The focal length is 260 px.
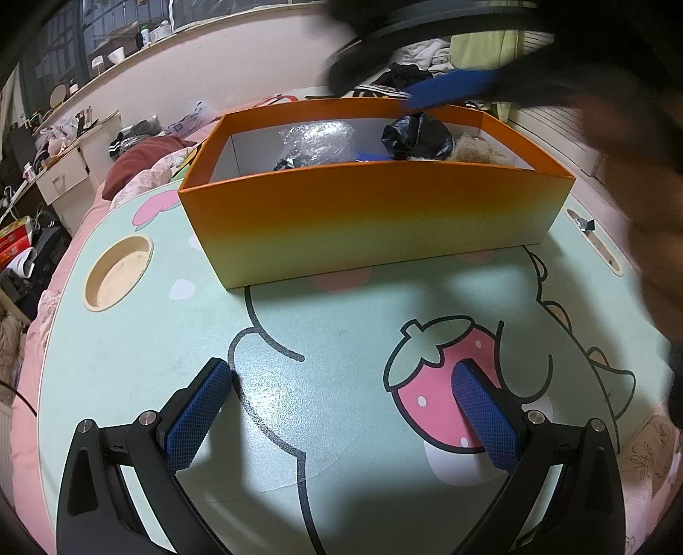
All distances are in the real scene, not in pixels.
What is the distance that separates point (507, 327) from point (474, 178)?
0.280 feet

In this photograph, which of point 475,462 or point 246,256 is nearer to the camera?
point 475,462

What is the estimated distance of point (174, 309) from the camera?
13.9 cm

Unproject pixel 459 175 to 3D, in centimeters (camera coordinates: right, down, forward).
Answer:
(5.7, -5.2, 10.6)

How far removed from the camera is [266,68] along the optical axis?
0.899 meters

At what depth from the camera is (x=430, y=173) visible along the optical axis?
103 mm

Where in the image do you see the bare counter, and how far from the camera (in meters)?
(179, 350), 0.124 meters

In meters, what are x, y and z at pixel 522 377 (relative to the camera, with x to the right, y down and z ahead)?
(0.098, 0.048, 0.110)

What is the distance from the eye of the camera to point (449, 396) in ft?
0.357

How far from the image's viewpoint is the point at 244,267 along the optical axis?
0.133m

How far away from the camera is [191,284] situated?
149mm

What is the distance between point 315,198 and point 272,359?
7.8 cm

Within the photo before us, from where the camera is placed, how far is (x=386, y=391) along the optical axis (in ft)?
0.369

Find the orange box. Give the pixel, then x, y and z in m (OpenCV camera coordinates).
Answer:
(367, 222), at (0.014, -0.031, 0.123)

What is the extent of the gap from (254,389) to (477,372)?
99mm

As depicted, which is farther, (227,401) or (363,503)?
(227,401)

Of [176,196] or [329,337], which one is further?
[176,196]

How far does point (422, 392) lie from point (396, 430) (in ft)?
0.072

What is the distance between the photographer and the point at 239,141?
0.174 meters
